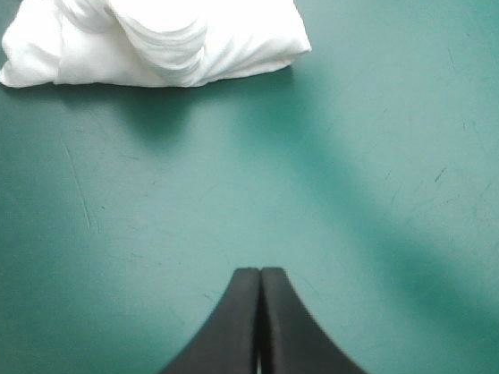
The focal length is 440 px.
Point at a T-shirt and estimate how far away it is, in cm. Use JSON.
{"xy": [155, 39], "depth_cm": 29.5}
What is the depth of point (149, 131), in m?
0.357
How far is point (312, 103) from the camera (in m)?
0.404
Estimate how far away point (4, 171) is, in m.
0.322
